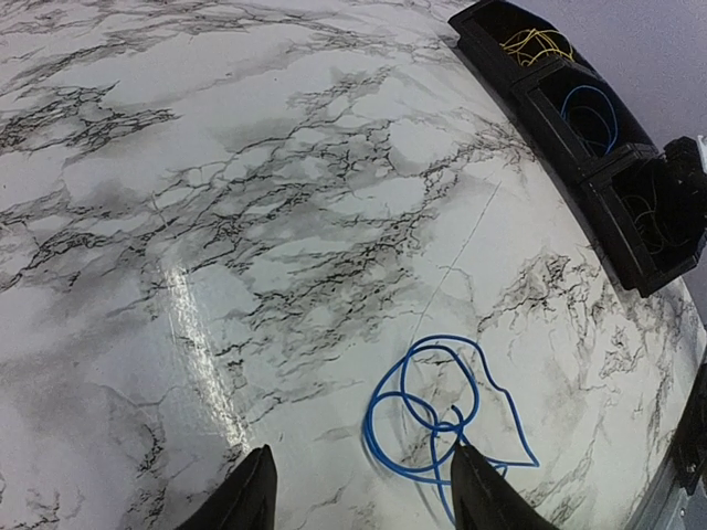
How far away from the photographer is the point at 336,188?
21.2 centimetres

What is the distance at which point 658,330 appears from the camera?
307mm

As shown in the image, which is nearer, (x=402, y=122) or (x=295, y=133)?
(x=295, y=133)

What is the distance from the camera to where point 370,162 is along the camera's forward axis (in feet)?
0.764

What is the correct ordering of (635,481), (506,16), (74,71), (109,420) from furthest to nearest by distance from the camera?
1. (506,16)
2. (635,481)
3. (74,71)
4. (109,420)

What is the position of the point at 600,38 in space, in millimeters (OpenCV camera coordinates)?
(394, -385, 441)

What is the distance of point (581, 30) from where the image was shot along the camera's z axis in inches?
18.20

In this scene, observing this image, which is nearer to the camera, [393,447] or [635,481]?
[393,447]

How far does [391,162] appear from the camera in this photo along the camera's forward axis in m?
0.241

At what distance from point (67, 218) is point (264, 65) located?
173 millimetres

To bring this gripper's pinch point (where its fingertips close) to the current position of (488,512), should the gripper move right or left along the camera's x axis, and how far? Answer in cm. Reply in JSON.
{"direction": "right", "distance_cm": 2.5}

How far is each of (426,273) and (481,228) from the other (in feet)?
0.216

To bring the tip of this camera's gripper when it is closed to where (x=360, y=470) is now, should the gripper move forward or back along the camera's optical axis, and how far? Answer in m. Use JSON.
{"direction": "forward", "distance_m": 0.057}

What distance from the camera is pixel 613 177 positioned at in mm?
282

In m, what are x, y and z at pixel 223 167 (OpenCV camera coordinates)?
(-0.075, -0.058, 0.189)

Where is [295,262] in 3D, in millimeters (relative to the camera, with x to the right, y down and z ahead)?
(-32, -5, 182)

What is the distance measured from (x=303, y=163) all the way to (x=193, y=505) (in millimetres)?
184

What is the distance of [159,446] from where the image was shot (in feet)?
0.402

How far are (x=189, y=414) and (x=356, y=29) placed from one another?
1.156 feet

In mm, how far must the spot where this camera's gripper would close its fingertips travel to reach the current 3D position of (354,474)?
65

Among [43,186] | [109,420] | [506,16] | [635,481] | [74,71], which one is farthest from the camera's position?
[506,16]

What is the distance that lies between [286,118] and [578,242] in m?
0.264

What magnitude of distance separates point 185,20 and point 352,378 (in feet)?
0.975

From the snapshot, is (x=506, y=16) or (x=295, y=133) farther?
(x=506, y=16)

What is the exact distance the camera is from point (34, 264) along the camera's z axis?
12.7cm

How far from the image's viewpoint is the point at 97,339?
12.9 cm

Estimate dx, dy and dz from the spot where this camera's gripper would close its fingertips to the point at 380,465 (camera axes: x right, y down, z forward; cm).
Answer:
(0.8, 3.4, 6.1)
